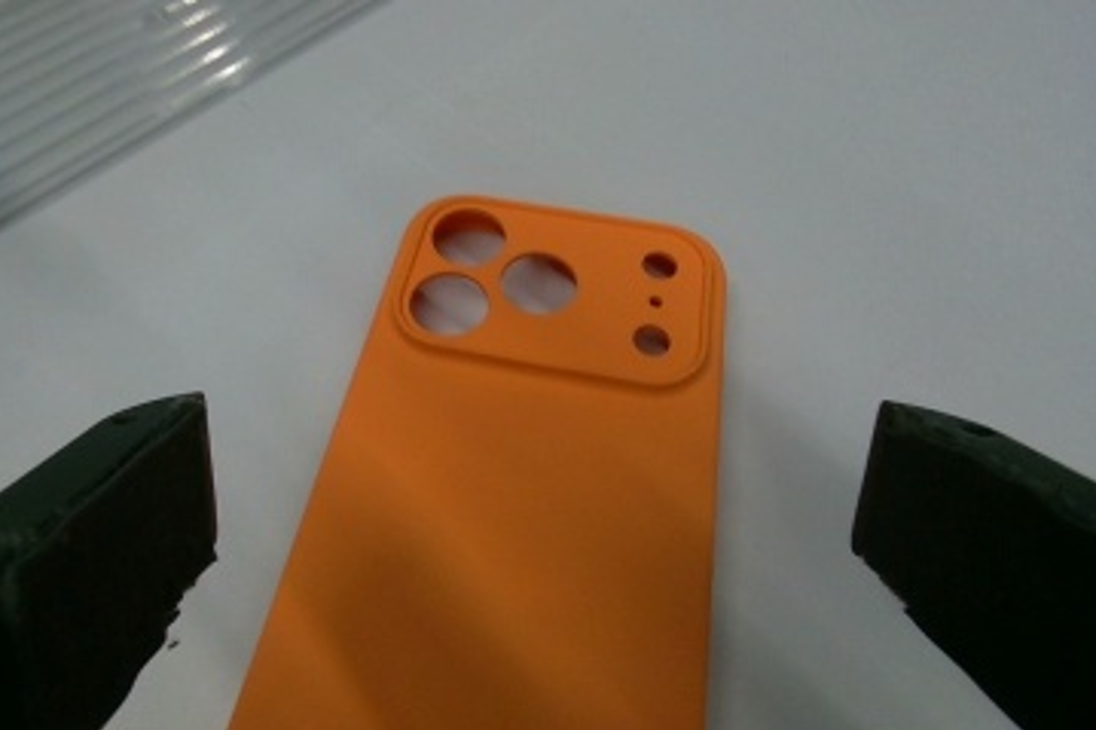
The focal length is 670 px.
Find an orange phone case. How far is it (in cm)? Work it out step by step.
Location: (493, 603)
Opposite edges: (326, 462), (716, 482)
Span in the image = sqrt((716 - 326)^2 + (482 - 462)^2) = 391 px
Actual span ≈ 7.4 cm
Depth = focal length * actual span / span in the image = 670 * 7.4 / 391 = 12.7 cm
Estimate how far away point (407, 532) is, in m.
0.12
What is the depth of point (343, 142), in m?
0.19
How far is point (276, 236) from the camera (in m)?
0.17
